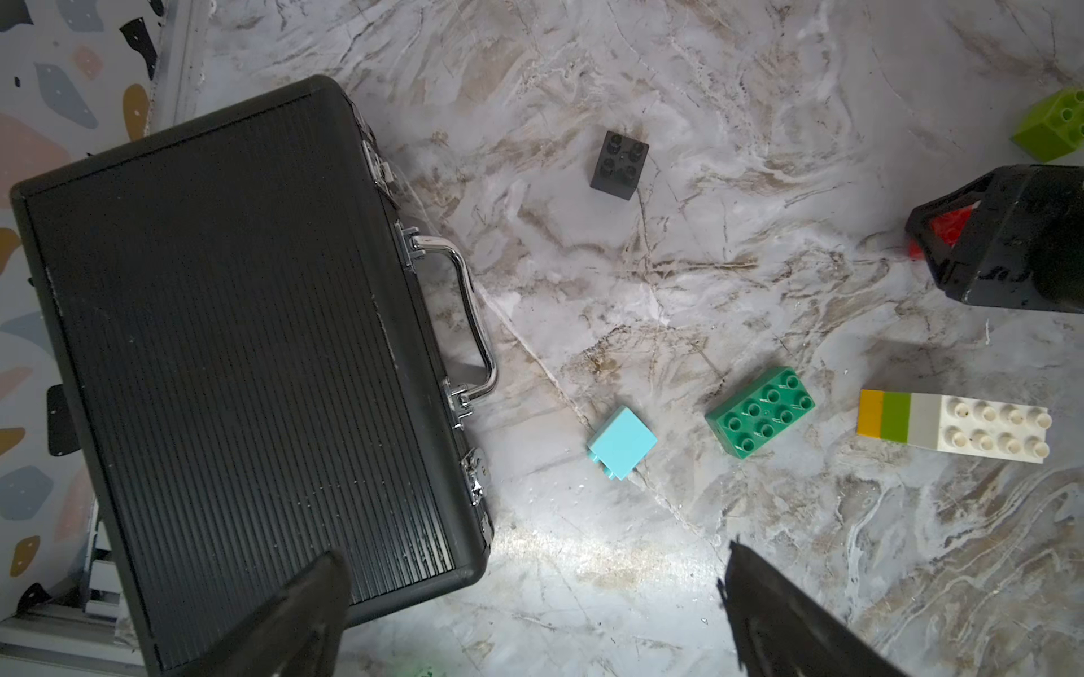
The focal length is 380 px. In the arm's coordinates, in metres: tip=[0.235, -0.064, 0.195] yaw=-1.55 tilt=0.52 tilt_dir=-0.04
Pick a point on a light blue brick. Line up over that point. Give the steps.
Light blue brick: at (623, 440)
Spot straight below the gripper: (527, 437)
Gap right in the picture ~ 0.067 m
Gap up in the picture ~ 0.001 m
Picture right, in the arm's axes = (cos(yaw), sin(yaw)) = (cos(-1.55), sin(-1.55)) = (0.021, -1.000)
Picture up, in the arm's axes = (-sin(yaw), cos(yaw)) = (1.000, 0.021)
Move = gap right * picture right + gap up * picture up = 0.067 * (0.021, -1.000) + 0.001 * (1.000, 0.021) = (0.002, -0.067) m
Goal = tip + move = (0.235, -0.064) + (0.002, -0.067) = (0.237, -0.131) m
Length of the move = sqrt(0.002**2 + (-0.067)**2) = 0.067 m
Lined up already (within 0.02 m)? 0.067 >= 0.02, so no
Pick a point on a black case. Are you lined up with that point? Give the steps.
Black case: at (220, 247)
Spot straight below the gripper: (527, 437)
Gap right in the picture ~ -0.179 m
Gap up in the picture ~ 0.115 m
Picture right, in the arm's axes = (cos(yaw), sin(yaw)) = (cos(-1.55), sin(-1.55)) = (0.021, -1.000)
Picture up, in the arm's axes = (-sin(yaw), cos(yaw)) = (1.000, 0.021)
Move = gap right * picture right + gap up * picture up = -0.179 * (0.021, -1.000) + 0.115 * (1.000, 0.021) = (0.111, 0.181) m
Goal = tip + move = (0.235, -0.064) + (0.111, 0.181) = (0.346, 0.117) m
Length of the move = sqrt(0.111**2 + 0.181**2) = 0.212 m
Lined up (within 0.02 m)? 0.212 >= 0.02, so no
